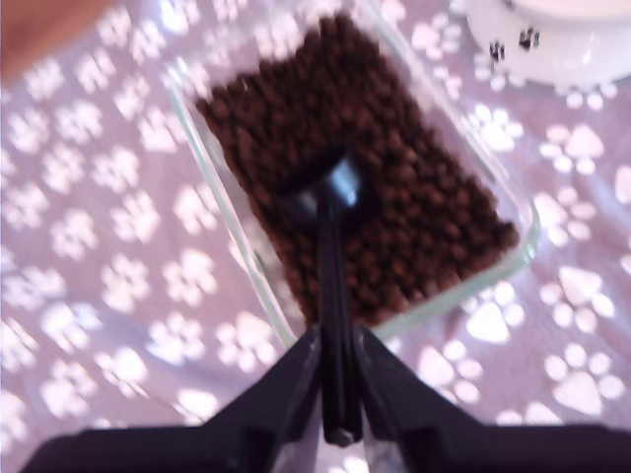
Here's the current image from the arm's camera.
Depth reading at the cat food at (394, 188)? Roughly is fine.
21 centimeters

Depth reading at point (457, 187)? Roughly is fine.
20 centimeters

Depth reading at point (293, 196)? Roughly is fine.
21 centimeters

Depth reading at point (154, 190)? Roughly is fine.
29 centimeters

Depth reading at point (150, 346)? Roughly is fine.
26 centimeters

